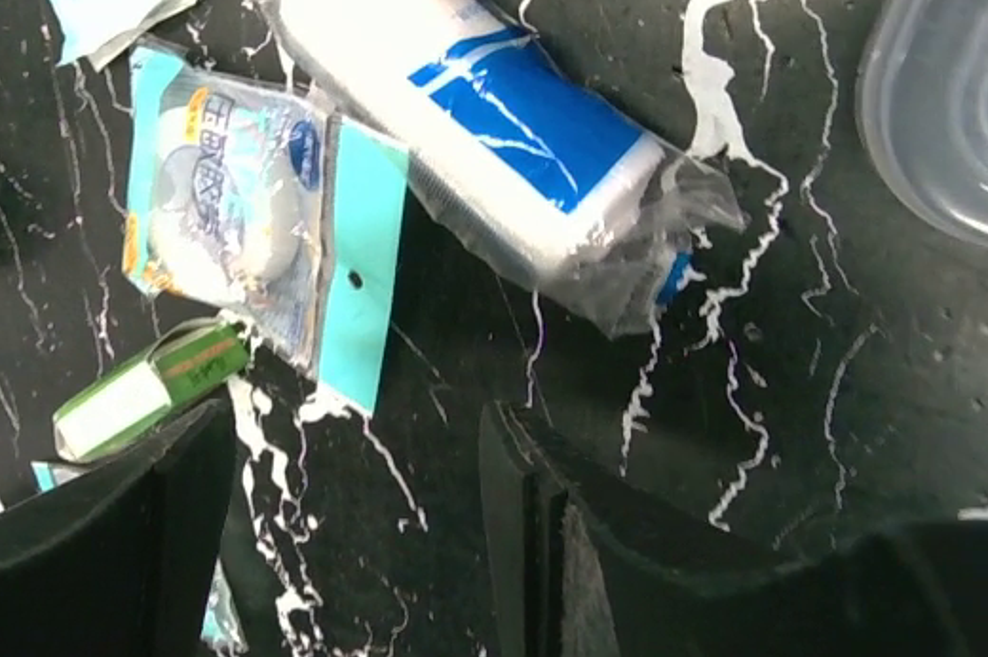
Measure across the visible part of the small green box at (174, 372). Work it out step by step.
Physical size ≈ 7.2 cm
Edges: (57, 449), (240, 329)
Size in pixels = √((240 - 57)² + (449 - 329)²) = 219 px
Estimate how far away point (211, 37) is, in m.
0.199
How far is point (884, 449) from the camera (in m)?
0.151
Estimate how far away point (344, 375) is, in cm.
19.9
